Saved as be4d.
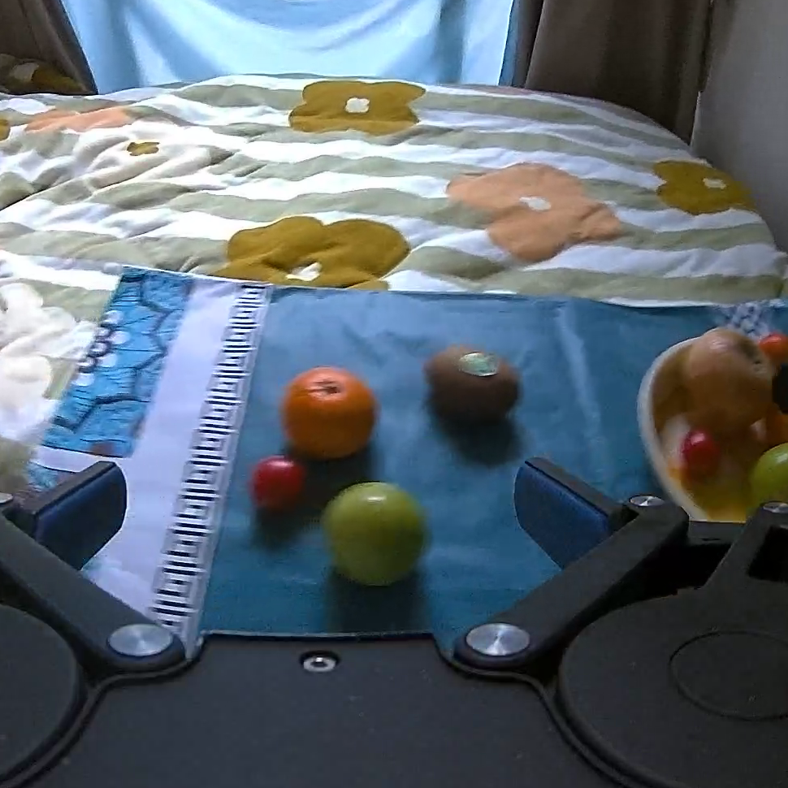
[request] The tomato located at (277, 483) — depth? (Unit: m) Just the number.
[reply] 0.332
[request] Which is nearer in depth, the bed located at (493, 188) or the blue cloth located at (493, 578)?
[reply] blue cloth
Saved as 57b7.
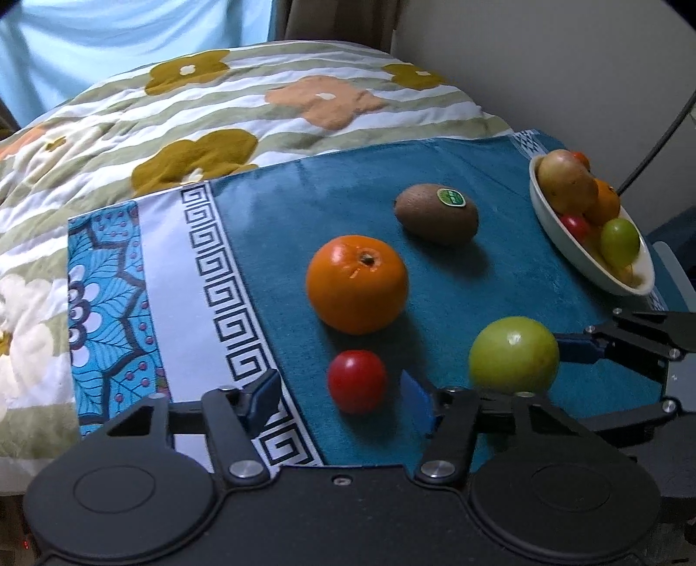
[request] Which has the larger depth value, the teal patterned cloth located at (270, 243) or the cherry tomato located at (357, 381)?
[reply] teal patterned cloth
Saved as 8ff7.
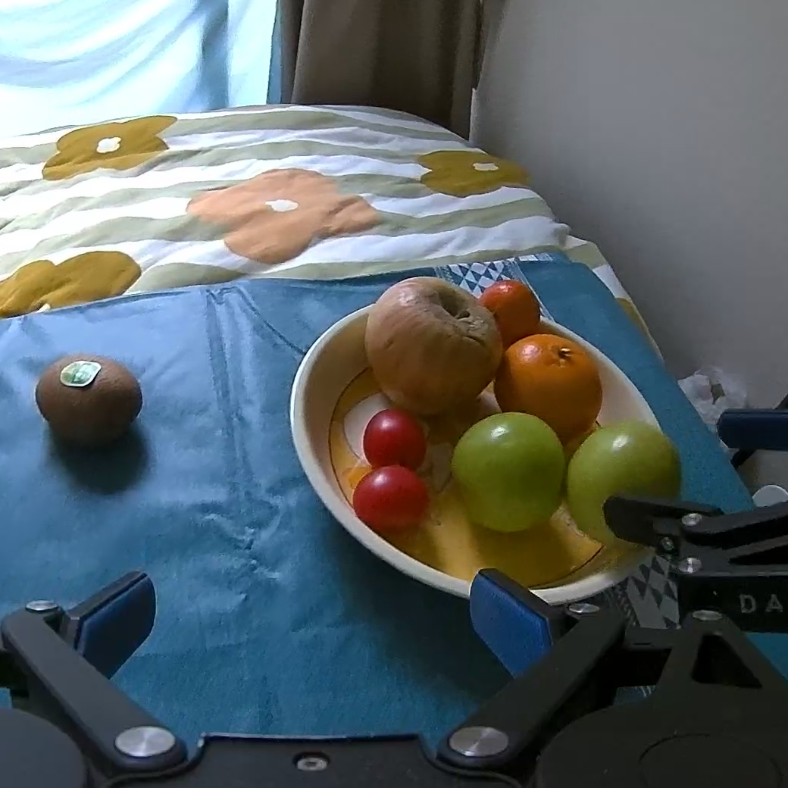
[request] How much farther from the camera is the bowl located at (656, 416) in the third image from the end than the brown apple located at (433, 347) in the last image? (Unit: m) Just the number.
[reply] 0.104
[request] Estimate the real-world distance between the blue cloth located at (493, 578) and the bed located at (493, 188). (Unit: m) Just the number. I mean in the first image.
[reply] 0.790
